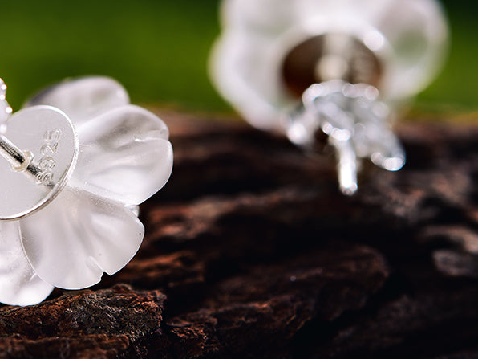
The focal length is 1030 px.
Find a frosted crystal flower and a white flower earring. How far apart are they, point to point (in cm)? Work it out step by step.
Frosted crystal flower: at (327, 44), depth ≈ 6.4 cm
White flower earring: at (42, 176), depth ≈ 4.6 cm
Gap in the image plane ≈ 1.7 cm
Depth gap = 6.4 - 4.6 = 1.8 cm
Total distance = √(gap in the image plane² + depth gap²) = √(1.7² + 1.8²) = 2.5 cm
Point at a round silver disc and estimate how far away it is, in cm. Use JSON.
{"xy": [37, 177], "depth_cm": 4.6}
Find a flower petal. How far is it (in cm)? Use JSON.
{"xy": [80, 238], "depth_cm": 4.6}
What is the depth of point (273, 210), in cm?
5.7
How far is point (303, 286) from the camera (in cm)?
5.0
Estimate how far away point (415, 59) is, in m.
0.07
